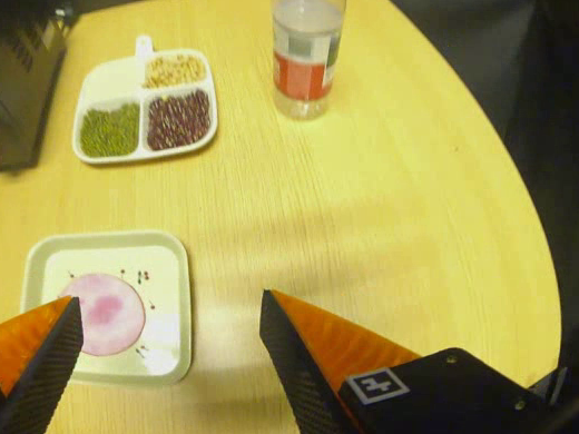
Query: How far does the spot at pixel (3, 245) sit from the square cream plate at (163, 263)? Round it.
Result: 17 centimetres
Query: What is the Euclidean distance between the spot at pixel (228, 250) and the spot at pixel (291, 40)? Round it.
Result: 20 centimetres
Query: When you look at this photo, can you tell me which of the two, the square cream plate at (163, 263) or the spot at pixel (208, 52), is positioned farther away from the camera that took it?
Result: the spot at pixel (208, 52)
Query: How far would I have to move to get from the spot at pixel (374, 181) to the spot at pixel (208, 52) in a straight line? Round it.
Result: 26 centimetres
